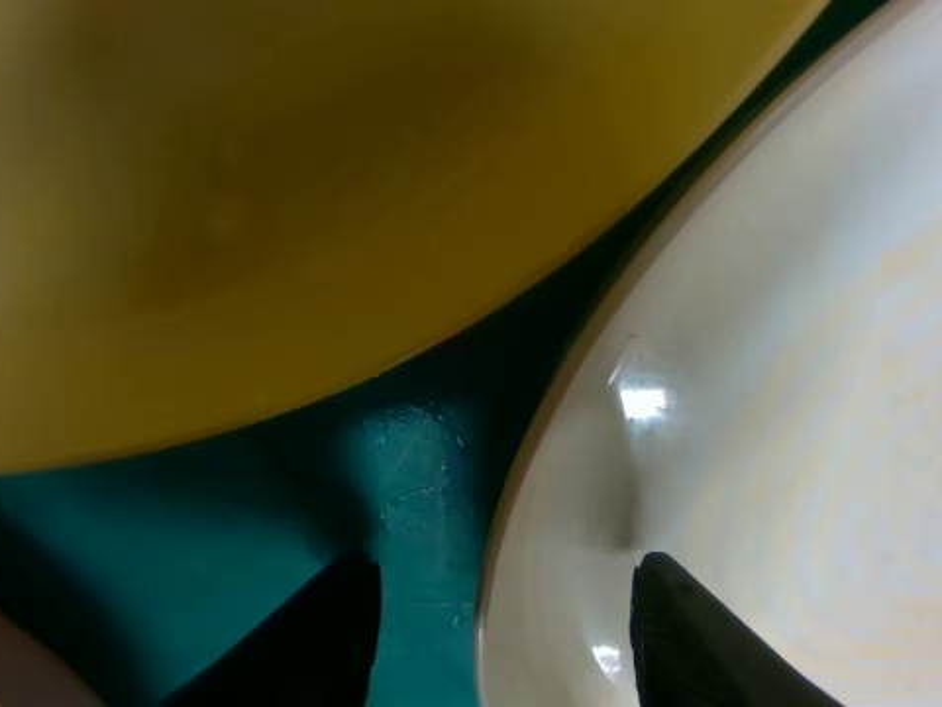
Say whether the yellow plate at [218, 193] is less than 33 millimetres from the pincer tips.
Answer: No.
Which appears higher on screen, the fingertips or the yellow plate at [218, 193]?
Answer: The yellow plate at [218, 193].
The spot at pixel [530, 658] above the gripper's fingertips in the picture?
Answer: No.
